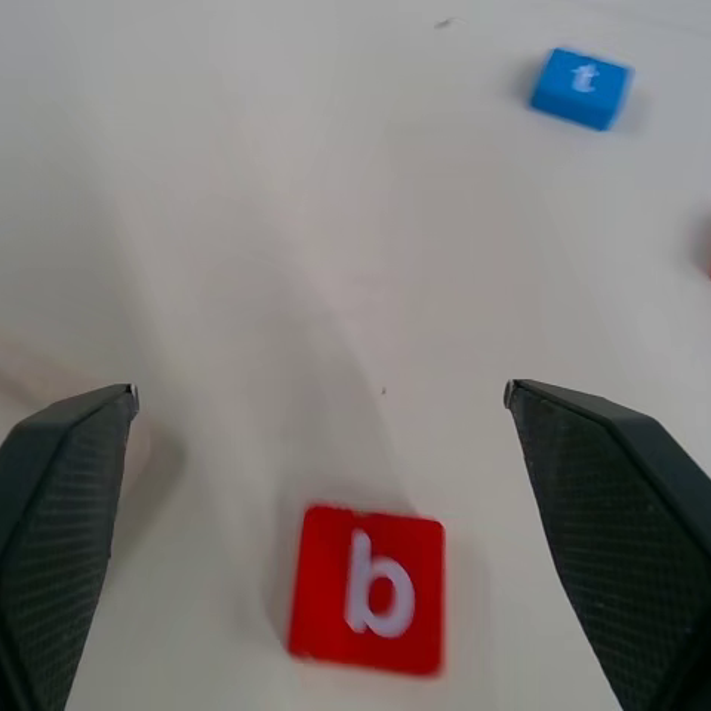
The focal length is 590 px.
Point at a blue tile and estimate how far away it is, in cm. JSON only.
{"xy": [584, 86], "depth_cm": 20.6}
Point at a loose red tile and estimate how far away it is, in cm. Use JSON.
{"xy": [371, 587], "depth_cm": 12.5}
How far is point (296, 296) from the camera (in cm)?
17.8
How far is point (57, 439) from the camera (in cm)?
7.3
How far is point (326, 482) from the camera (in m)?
0.15
